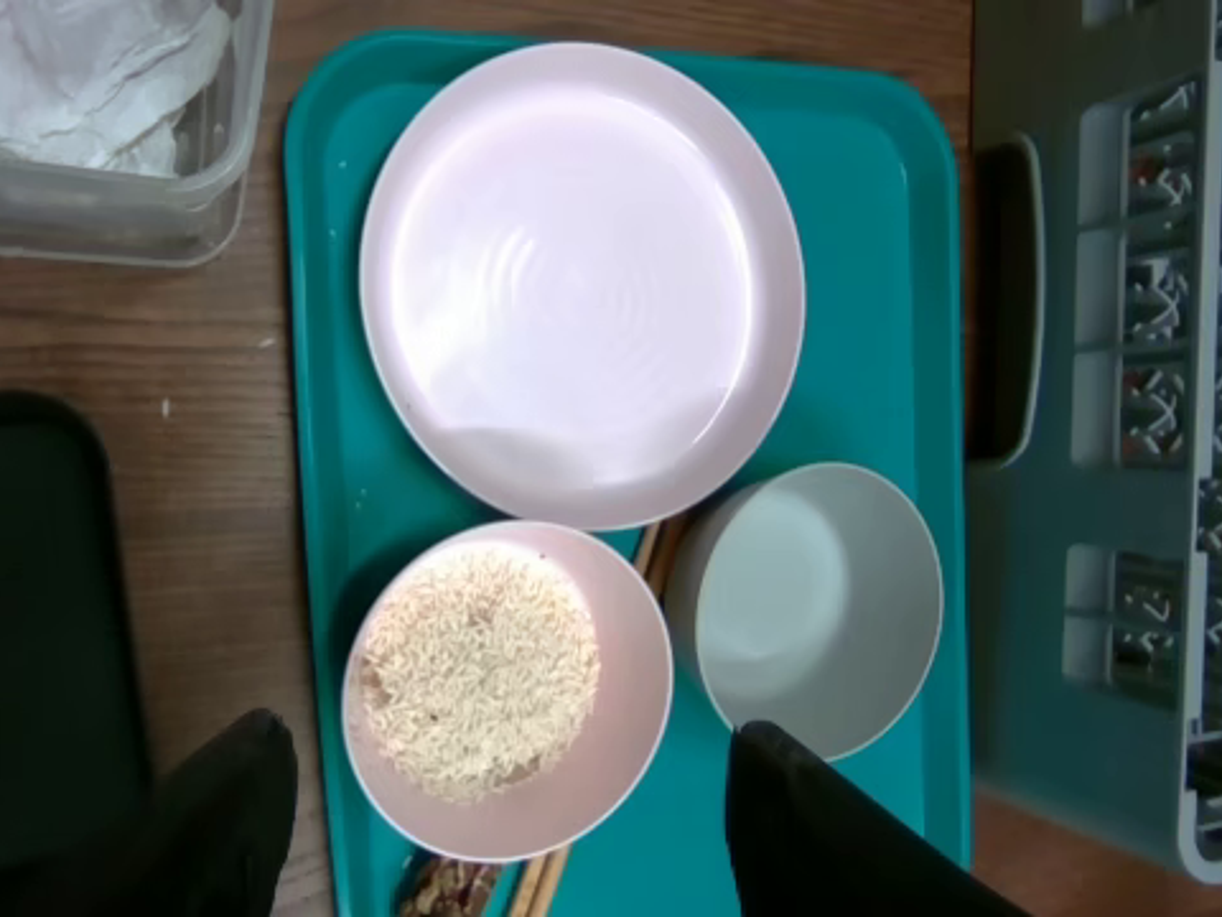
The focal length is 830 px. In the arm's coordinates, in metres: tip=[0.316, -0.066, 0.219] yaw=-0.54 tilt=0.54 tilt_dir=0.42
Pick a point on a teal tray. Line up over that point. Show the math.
Teal tray: at (843, 126)
Where the gripper would land: (314, 540)
Gap right in the picture ≈ 0.236 m
Gap up in the picture ≈ 0.184 m
Picture right, in the arm's axes = (cos(yaw), sin(yaw)) = (cos(-0.54), sin(-0.54)) = (0.858, -0.514)
Picture up, in the arm's axes = (-sin(yaw), cos(yaw)) = (0.514, 0.858)
Move = gap right × picture right + gap up × picture up = 0.236 × (0.858, -0.514) + 0.184 × (0.514, 0.858) = (0.297, 0.037) m
Target = tip + move = (0.316, -0.066) + (0.297, 0.037) = (0.613, -0.029) m
Length of the move = √(0.297² + 0.037²) = 0.299 m
Lined up before moving (within 0.02 m)? 0.299 ≥ 0.02, so no
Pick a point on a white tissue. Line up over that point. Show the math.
White tissue: at (49, 80)
Where the gripper would land: (314, 540)
Gap right in the picture ≈ -0.082 m
Gap up in the picture ≈ 0.142 m
Picture right, in the arm's axes = (cos(yaw), sin(yaw)) = (cos(-0.54), sin(-0.54)) = (0.858, -0.514)
Picture up, in the arm's axes = (-sin(yaw), cos(yaw)) = (0.514, 0.858)
Move = gap right × picture right + gap up × picture up = -0.082 × (0.858, -0.514) + 0.142 × (0.514, 0.858) = (0.003, 0.164) m
Target = tip + move = (0.316, -0.066) + (0.003, 0.164) = (0.319, 0.098) m
Length of the move = √(0.003² + 0.164²) = 0.164 m
Lined up before moving (within 0.02 m)? 0.164 ≥ 0.02, so no
